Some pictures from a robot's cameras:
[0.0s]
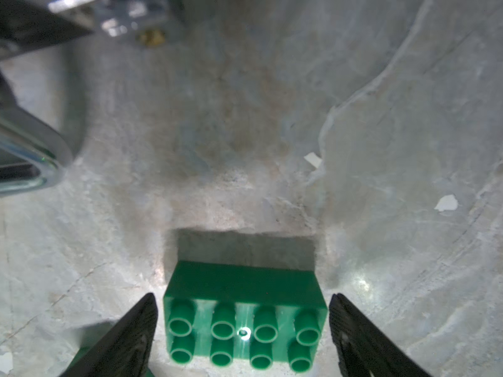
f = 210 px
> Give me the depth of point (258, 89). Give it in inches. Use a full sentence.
From where the picture was taken, point (258, 89) is about 2.9 in away.
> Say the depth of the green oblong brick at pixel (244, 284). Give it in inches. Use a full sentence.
Measured from the camera, the green oblong brick at pixel (244, 284) is 3.6 in away.
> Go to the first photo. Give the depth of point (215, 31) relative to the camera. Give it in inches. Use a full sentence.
Point (215, 31) is at a depth of 2.7 in.
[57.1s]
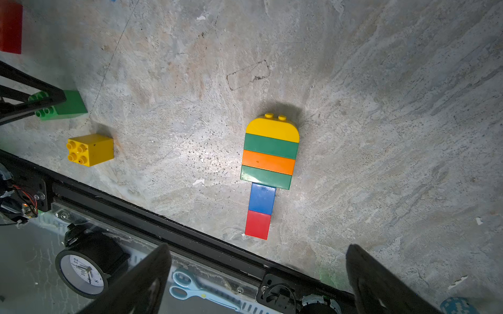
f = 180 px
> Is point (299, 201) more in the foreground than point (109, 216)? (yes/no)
yes
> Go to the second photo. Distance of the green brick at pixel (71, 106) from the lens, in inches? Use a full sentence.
The camera sees the green brick at pixel (71, 106) at a depth of 10.1 in.
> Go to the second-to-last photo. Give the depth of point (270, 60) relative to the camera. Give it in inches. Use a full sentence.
Seen from the camera, point (270, 60) lies at a depth of 2.8 in.
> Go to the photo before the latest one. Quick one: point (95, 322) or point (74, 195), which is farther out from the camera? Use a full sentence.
Between point (74, 195) and point (95, 322), the object deeper in the scene is point (95, 322).
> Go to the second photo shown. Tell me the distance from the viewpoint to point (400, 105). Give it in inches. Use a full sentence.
Point (400, 105) appears at a camera distance of 8.1 in.
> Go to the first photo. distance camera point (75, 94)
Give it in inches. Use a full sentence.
The photo places point (75, 94) at a depth of 2.8 in.
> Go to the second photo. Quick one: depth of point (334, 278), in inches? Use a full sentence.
Point (334, 278) has a depth from the camera of 11.1 in.
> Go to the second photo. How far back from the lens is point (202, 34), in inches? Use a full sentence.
The z-distance from the camera to point (202, 34) is 8.6 in.
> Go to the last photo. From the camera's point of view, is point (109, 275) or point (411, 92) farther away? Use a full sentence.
Of the two, point (411, 92) and point (109, 275), the farther is point (109, 275).
